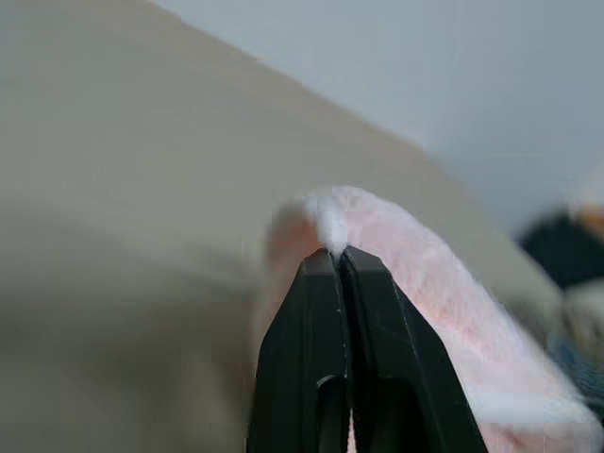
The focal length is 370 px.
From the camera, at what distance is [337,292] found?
0.072m

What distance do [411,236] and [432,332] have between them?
0.221ft

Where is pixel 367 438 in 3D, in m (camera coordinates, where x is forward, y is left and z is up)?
(0.064, -0.012, -0.036)

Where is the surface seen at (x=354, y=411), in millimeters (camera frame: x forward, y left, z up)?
(66, -9, -32)

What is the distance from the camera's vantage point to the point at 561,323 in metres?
0.366

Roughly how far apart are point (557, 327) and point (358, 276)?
0.393 metres

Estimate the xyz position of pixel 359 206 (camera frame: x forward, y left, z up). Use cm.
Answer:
(11.9, -1.8, 0.7)

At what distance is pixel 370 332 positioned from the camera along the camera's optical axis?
2.52 inches

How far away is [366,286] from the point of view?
2.86 inches

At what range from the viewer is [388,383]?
0.059m

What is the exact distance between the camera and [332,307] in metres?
0.068

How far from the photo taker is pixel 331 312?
0.067 meters

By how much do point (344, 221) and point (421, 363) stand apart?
0.164 feet

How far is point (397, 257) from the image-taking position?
124 millimetres

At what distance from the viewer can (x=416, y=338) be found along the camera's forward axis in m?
0.065

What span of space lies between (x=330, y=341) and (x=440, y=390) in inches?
0.74
